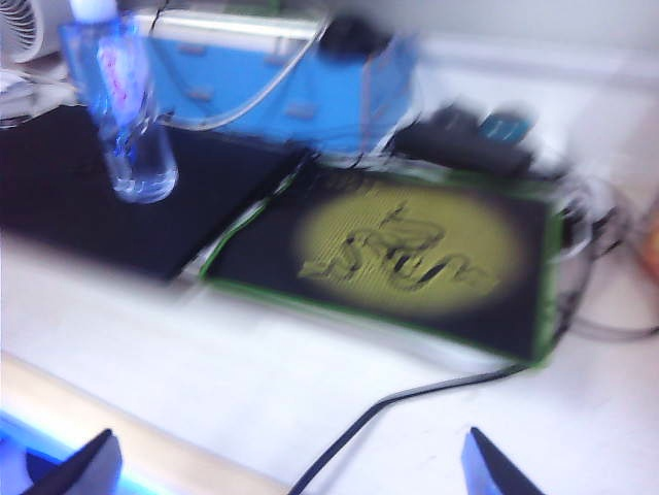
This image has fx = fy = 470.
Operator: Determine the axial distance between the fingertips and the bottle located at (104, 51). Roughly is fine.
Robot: Estimated 33 centimetres.
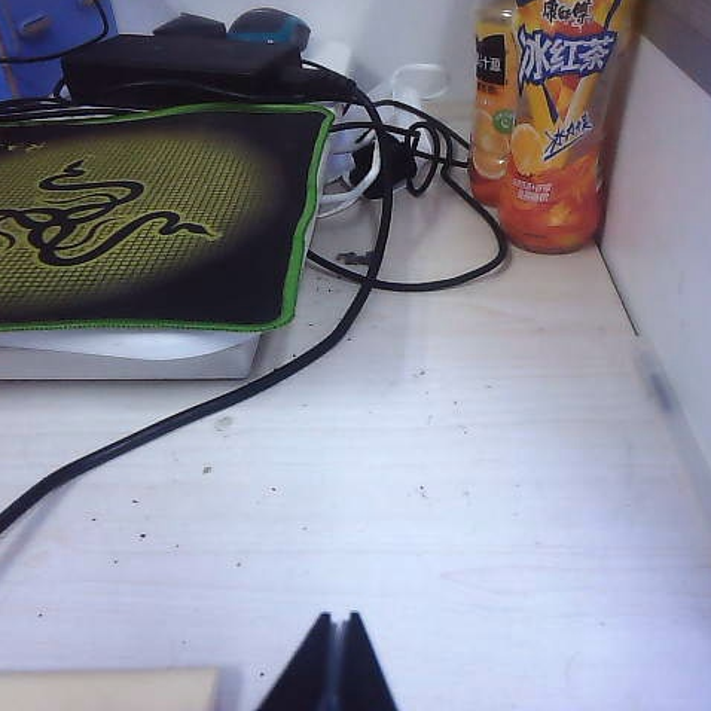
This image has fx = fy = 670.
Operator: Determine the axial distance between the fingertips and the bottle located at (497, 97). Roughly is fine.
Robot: Estimated 41 centimetres.
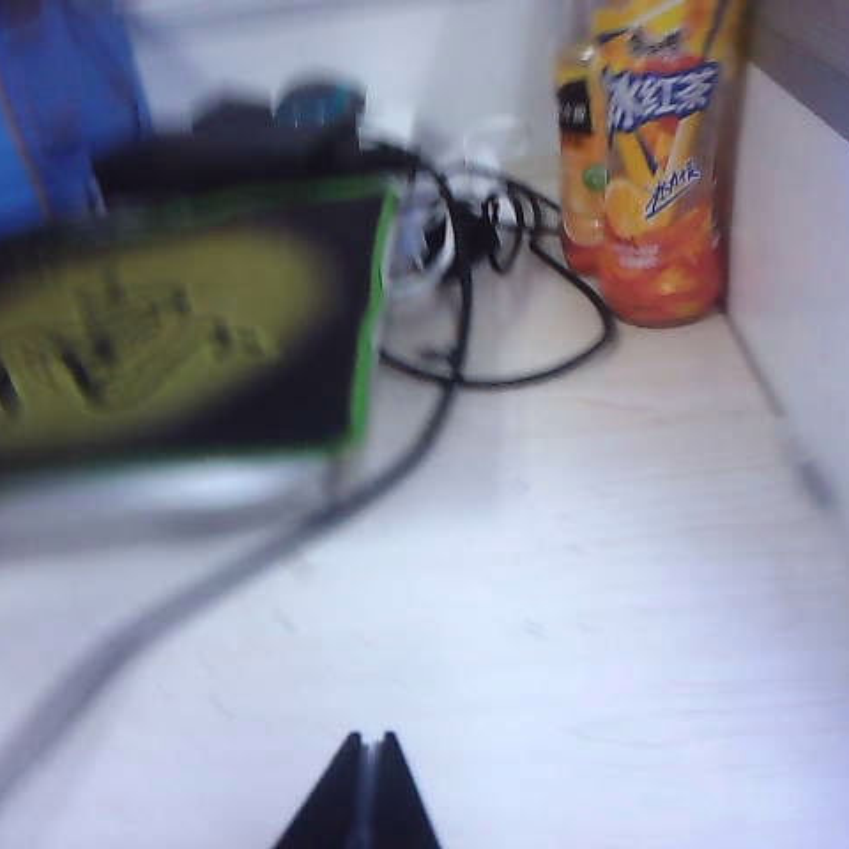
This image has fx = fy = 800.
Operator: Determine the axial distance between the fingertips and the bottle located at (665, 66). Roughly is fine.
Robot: Estimated 33 centimetres.
